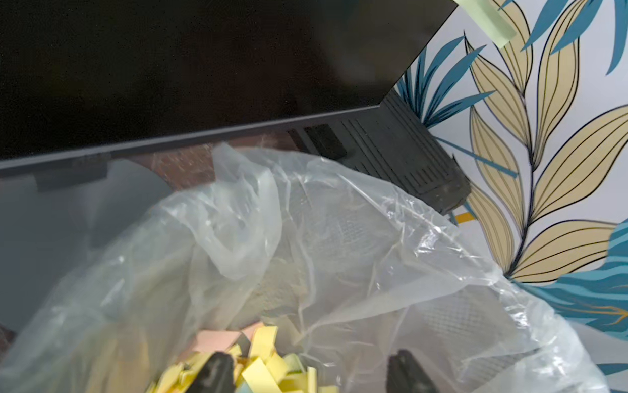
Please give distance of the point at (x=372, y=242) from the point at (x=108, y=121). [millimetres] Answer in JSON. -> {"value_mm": 179}
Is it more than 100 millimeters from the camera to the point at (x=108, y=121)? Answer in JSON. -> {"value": true}
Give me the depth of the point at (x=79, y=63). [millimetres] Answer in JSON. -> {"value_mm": 170}
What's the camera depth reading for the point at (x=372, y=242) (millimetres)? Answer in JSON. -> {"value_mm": 199}
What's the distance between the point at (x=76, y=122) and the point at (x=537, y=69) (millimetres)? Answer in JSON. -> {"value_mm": 588}
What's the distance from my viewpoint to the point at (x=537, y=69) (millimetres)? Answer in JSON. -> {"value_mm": 507}
